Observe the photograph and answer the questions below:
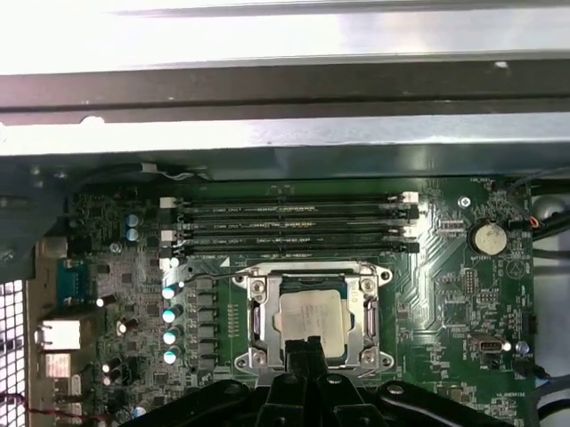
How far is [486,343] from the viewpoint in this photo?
21.5 centimetres

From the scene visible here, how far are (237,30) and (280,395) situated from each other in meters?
0.24

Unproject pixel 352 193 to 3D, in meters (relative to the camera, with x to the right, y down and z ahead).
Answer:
(0.044, -0.015, 0.227)

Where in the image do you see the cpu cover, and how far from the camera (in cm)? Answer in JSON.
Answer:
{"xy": [306, 282], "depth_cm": 22.5}

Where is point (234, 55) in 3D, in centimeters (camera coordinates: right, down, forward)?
(-3.5, -11.7, 25.5)

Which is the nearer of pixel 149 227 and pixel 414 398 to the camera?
pixel 414 398

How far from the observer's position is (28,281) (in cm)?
19.8

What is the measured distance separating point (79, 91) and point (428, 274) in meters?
0.21

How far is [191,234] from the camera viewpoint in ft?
0.74

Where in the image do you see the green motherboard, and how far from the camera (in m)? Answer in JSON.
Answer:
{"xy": [451, 293], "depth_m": 0.227}

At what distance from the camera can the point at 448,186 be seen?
0.23 meters

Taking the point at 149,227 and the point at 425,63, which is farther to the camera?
the point at 149,227

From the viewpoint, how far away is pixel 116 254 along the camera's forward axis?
0.23 metres

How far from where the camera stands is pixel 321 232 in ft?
0.74

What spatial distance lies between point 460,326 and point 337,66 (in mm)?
208

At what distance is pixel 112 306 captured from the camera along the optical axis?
23.1cm

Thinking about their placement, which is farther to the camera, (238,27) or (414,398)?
(238,27)

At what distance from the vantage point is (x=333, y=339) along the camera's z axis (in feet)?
0.72

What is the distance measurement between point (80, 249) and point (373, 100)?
21.0cm

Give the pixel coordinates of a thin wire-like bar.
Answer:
(210,277)
